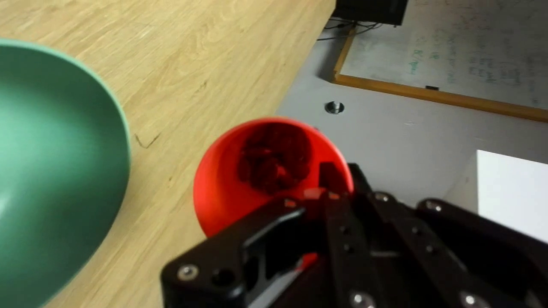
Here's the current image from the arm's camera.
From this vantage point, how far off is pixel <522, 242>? 9.9cm.
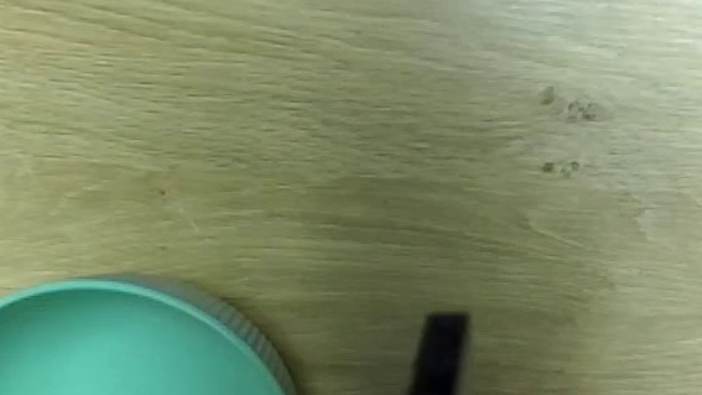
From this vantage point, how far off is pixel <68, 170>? 43.1cm.
